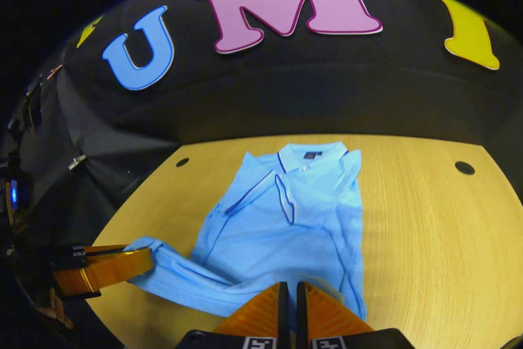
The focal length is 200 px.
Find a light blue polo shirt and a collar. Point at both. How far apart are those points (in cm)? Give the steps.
Light blue polo shirt: at (282, 229), depth ~ 30.7 cm
Collar: at (334, 149), depth ~ 43.4 cm
Offset in the image plane ~ 21.2 cm
Depth offset = 43.4 - 30.7 = 12.7 cm
Distance = sqrt(offset in the image plane**2 + depth offset**2) = sqrt(21.2**2 + 12.7**2) = 24.7 cm
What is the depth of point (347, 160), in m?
0.391
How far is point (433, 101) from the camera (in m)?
0.343
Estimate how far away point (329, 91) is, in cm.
40.6
